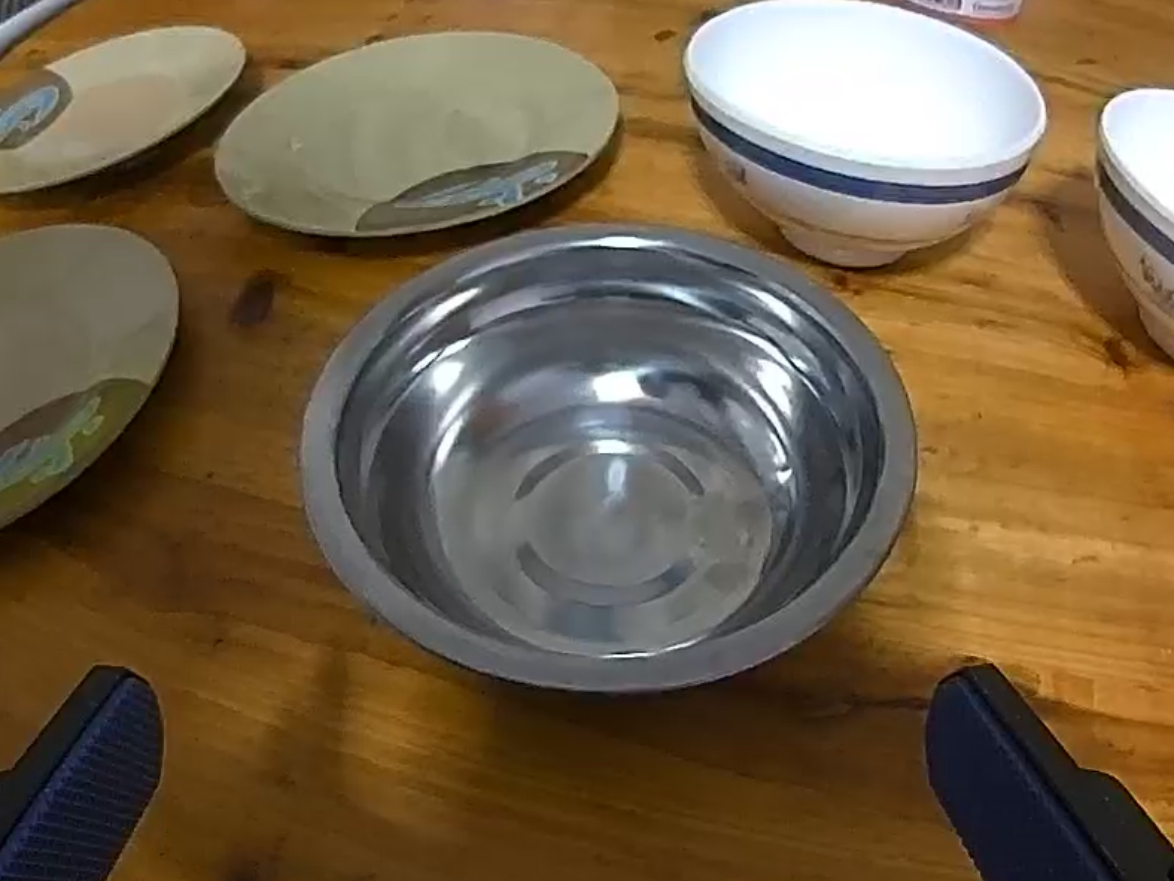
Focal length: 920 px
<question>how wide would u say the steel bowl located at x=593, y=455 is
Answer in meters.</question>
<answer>Approximately 0.127 meters</answer>
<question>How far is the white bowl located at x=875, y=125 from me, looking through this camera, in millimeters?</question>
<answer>Approximately 283 millimeters</answer>
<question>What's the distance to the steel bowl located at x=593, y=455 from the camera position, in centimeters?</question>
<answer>Approximately 22.9 centimeters</answer>
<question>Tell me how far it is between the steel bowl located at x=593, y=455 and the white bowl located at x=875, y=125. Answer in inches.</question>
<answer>Approximately 6.1 inches</answer>
